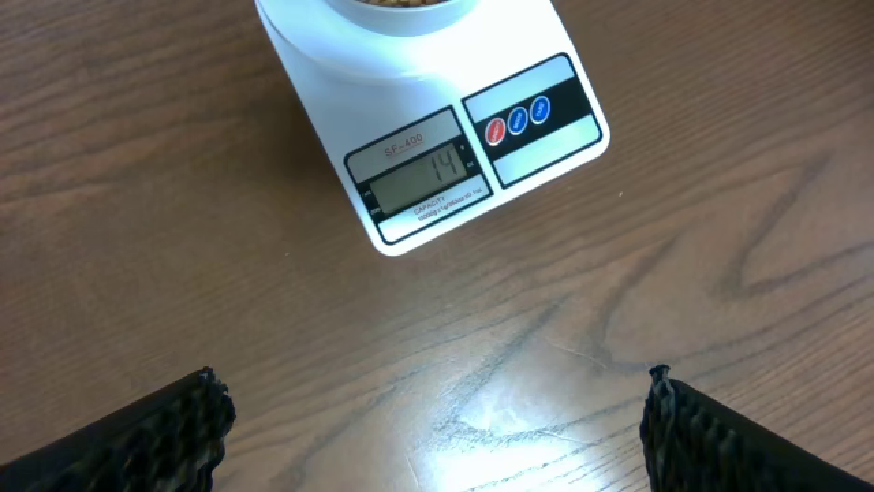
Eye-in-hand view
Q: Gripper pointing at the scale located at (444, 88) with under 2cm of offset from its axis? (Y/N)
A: N.
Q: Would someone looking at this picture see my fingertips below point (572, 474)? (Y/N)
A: N.
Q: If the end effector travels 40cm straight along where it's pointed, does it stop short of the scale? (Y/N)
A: N.
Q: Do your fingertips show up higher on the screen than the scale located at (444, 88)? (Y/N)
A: N.
